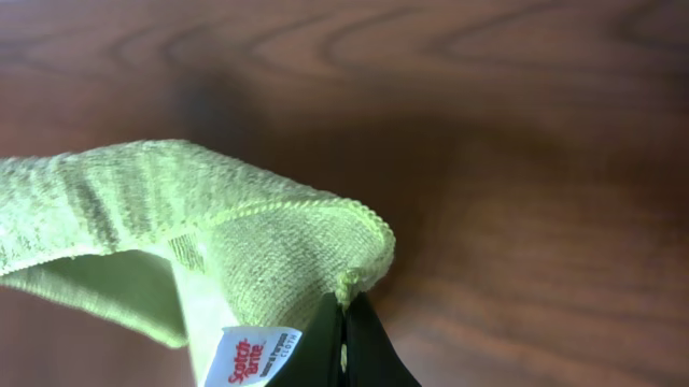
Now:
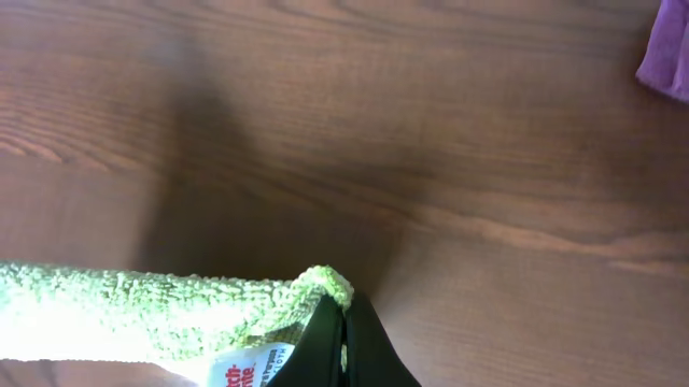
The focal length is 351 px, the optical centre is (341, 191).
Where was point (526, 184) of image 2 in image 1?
[585, 295]
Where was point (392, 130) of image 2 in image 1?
[398, 217]
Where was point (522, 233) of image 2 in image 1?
[584, 369]
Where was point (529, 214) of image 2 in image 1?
[591, 340]
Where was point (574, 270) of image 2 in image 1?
out of view
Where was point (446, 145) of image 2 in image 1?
[468, 238]
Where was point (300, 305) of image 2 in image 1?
moved
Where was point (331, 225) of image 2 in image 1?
hidden
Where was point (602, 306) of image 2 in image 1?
out of view
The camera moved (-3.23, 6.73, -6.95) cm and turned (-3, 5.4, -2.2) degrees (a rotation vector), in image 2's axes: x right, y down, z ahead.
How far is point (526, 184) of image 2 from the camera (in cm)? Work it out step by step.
In image 1: (585, 295)
Lens distortion: small
Corrected for the turn = (585, 295) rotated by (3, -5.4, 2.2) degrees = (532, 278)
Disparity in y = 278 − 184 = 94 px
Pixels from centre = 278 − 191 = 87 px
Depth = (focal length × move down − pixels from centre × move ahead) ÷ disparity = (351 × 6.73 − 87 × (-6.95)) ÷ 94 = (2362.23 − (-604.65)) ÷ 94 = 2966.88 ÷ 94 = 31.6 cm
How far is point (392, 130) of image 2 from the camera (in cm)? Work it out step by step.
In image 1: (398, 217)
Lens distortion: small
Corrected for the turn = (398, 217) rotated by (3, -5.4, 2.2) degrees = (364, 200)
Disparity in y = 200 − 130 = 70 px
Pixels from centre = 200 − 191 = 9 px
Depth = (focal length × move down − pixels from centre × move ahead) ÷ disparity = (351 × 6.73 − 9 × (-6.95)) ÷ 70 = (2362.23 − (-62.55)) ÷ 70 = 2424.78 ÷ 70 = 34.6 cm
